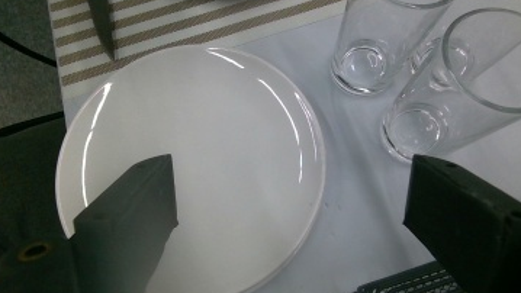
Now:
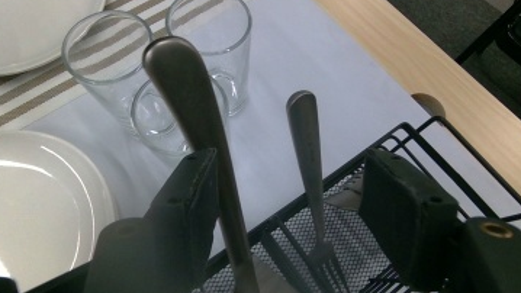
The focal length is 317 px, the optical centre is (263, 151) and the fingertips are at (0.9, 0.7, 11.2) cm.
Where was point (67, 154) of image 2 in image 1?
[279, 85]
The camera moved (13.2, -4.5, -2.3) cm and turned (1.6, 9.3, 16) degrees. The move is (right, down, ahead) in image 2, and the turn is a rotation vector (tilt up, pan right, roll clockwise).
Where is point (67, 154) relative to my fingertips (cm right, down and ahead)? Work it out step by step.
Same point in image 1: (279, 85)
Lens distortion: small
Without the rotation = (279, 85) rotated by (-1.6, -9.3, -16) degrees = (210, 99)
Shift in x = 210 - 67 = 143 px
Pixels from centre = 210 - 263 = -53 px
Depth = (focal length * move right - pixels from centre * move ahead) / shift = (317 * 13.2 - (-53) * (-2.3)) / 143 = (4184.4 - 121.9) / 143 = 4062.5 / 143 = 28.4 cm
Right of the camera ~ -17.8 cm
Down from the camera ~ 0.3 cm
Offset = (right, down, depth) - fingertips = (-17.8, 0.3, 28.4) - (0.9, 0.7, 11.2) = (-18.7, -0.4, 17.2) cm
Would closing now pinch that exact spot? no
